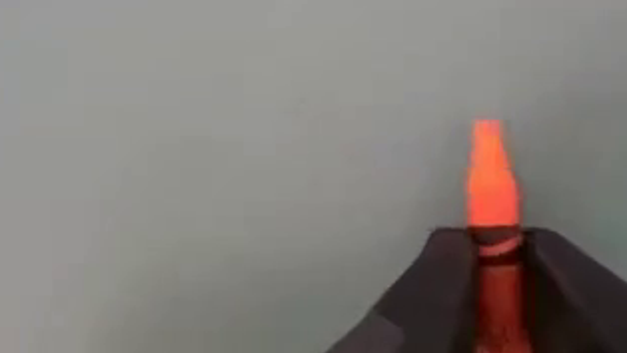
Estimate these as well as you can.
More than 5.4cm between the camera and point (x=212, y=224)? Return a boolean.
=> true
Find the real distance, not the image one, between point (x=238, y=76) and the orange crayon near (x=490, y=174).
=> Measured point to point, point (x=238, y=76) and the orange crayon near (x=490, y=174) are 4.7cm apart.
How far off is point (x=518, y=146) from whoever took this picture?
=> From the lens, point (x=518, y=146) is about 10.6cm away.
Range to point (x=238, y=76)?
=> The camera is separated from point (x=238, y=76) by 11.7cm.
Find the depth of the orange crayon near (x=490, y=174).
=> Judging by eye, the orange crayon near (x=490, y=174) is 10.3cm from the camera.
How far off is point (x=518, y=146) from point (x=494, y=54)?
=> The distance of point (x=494, y=54) from point (x=518, y=146) is about 1.6cm.
